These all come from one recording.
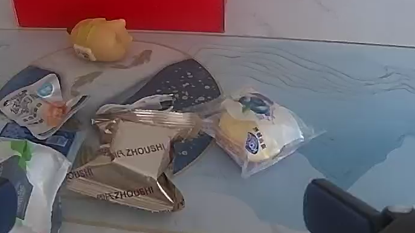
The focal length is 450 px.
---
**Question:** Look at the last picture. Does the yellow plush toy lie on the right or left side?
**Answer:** left

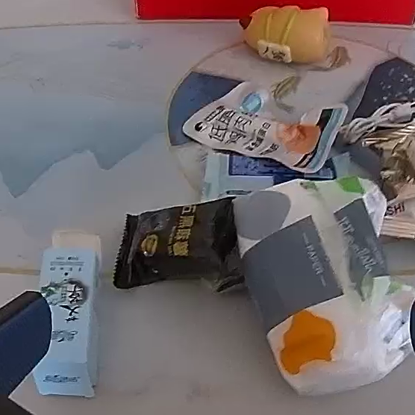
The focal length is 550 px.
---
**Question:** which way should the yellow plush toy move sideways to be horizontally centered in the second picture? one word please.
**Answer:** left

